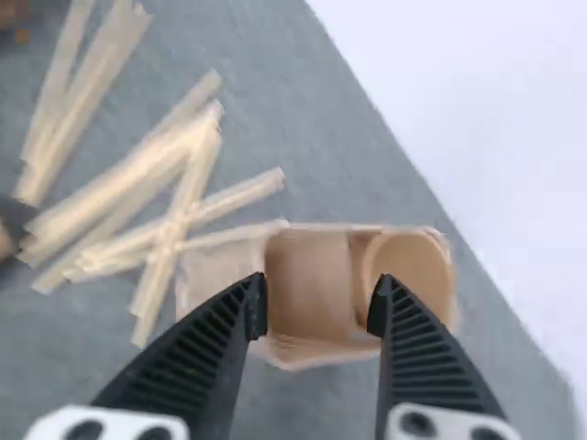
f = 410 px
Input: How far does the camera sit from the spot at [502, 130], in centimetres? No need to be exact. Tell me briefly.
Output: I'd say 42 centimeters.
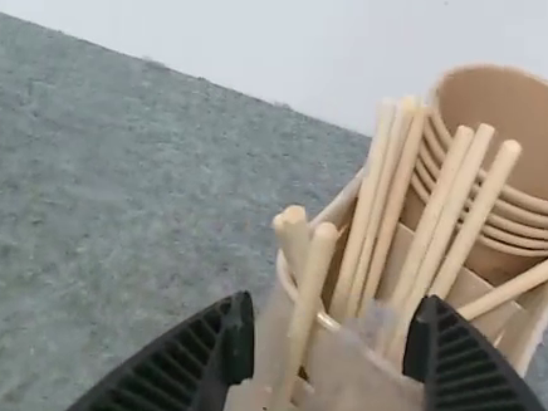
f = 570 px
Input: How far does the camera sit from the spot at [112, 267], in centimetres? No need to be exact. Tell me briefly.
Output: I'd say 33 centimeters.
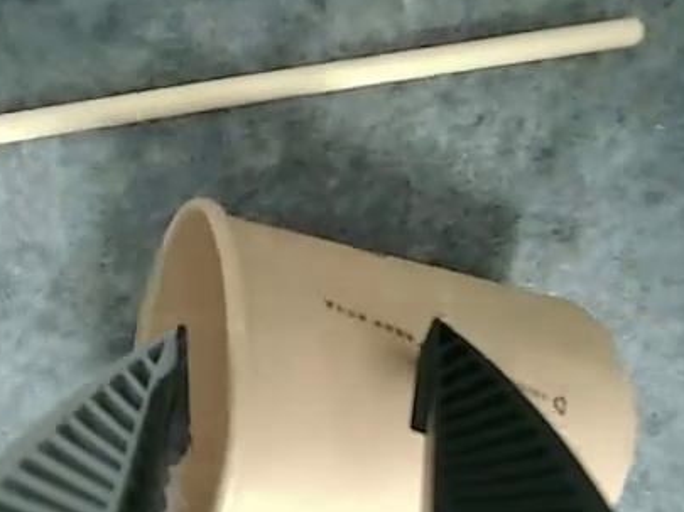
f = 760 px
Input: How far does the camera sit from the spot at [382, 5], in centimetres? No need to be exact. Tell me briefly.
Output: I'd say 16 centimeters.
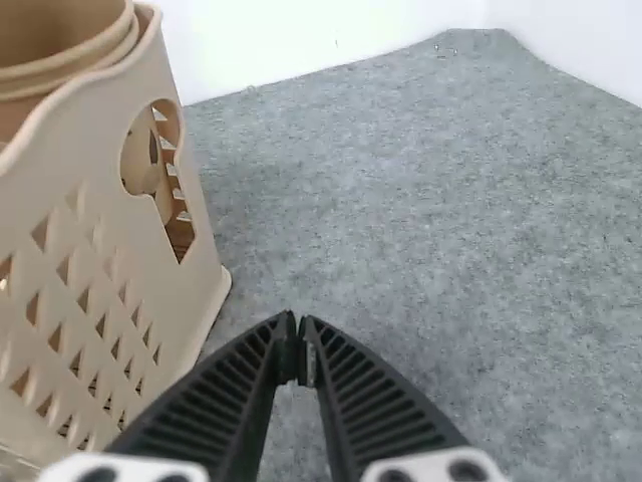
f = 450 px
Input: How far does the camera sit from the spot at [69, 148], in centimetres? No need to be exact. Tell me briefly.
Output: I'd say 14 centimeters.
